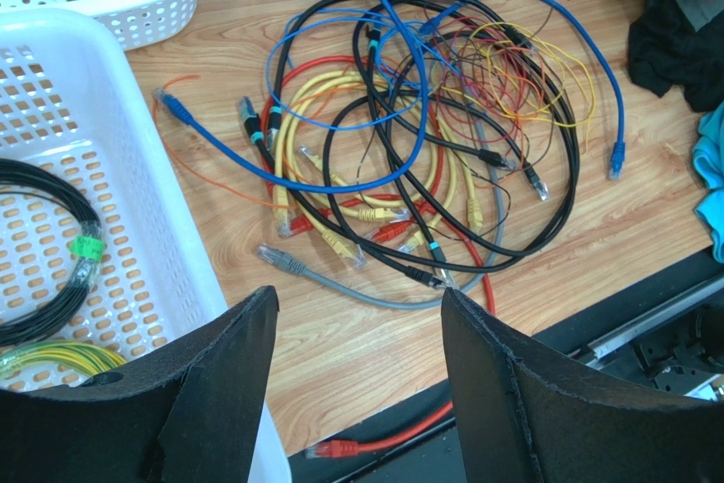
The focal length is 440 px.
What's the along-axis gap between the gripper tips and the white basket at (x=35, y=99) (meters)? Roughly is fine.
0.19 meters.
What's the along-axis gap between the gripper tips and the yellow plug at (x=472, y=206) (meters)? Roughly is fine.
0.22 meters.
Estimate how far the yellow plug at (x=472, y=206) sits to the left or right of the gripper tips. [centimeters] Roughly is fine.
Right 11 centimeters.
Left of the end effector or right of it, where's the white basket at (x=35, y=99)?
Left.
